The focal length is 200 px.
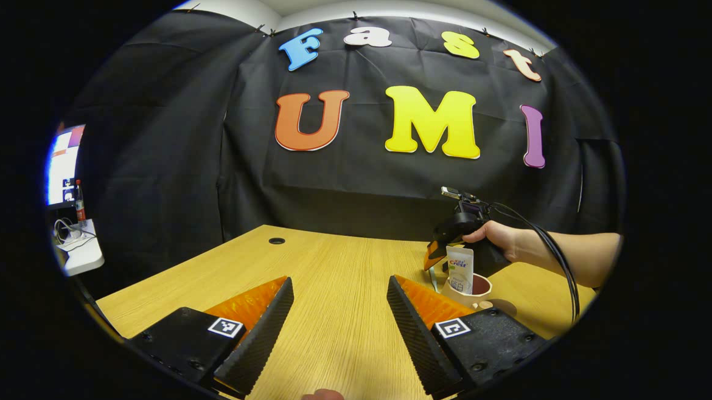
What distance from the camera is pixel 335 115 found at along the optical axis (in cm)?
64.8

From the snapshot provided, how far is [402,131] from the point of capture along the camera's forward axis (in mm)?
624

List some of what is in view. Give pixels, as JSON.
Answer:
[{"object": "toothpaste", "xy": [460, 269]}]

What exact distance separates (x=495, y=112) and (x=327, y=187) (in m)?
0.754

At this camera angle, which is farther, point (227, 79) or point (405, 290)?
point (227, 79)

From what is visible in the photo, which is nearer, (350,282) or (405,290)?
(405,290)

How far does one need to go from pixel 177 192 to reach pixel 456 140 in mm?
997

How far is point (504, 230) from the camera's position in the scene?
23.5 cm

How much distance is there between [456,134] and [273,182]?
706 millimetres

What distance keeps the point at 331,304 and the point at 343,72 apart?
0.857 meters

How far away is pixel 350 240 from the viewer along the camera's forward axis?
2.045ft

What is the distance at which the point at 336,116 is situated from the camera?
648 millimetres

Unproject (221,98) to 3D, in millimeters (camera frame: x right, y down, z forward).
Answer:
(-539, -480, 551)

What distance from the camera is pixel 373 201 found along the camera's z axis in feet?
2.172

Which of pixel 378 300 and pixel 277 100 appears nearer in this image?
pixel 378 300

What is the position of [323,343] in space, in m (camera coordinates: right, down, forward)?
(-0.039, 0.212, 0.185)

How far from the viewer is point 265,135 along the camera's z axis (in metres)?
0.663

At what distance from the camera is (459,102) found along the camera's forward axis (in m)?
0.574
